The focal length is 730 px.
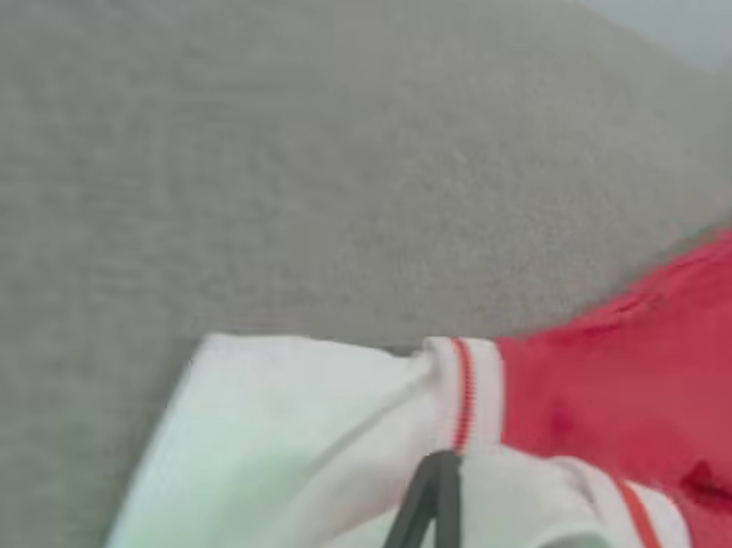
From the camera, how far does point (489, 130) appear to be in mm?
245

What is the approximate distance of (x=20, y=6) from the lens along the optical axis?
0.196 meters

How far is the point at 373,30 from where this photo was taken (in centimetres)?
25.4

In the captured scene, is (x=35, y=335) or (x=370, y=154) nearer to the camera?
(x=35, y=335)

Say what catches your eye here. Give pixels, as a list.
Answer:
- cloth (565,490)

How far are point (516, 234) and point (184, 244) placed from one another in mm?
97

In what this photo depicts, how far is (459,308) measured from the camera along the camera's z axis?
19.0cm

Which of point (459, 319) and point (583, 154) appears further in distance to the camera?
point (583, 154)

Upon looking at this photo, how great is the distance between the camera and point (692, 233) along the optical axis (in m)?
0.265

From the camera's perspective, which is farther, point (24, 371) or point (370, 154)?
point (370, 154)

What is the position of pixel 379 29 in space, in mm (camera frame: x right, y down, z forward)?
(5, -81, 255)

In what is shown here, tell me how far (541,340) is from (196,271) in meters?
0.089

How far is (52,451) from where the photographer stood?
0.439 ft

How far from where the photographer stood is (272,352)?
15.3 cm

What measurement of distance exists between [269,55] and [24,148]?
0.077 metres

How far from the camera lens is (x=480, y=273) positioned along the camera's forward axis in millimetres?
202

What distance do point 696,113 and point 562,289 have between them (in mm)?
172

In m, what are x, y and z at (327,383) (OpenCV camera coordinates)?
(-0.008, 0.023, 0.151)
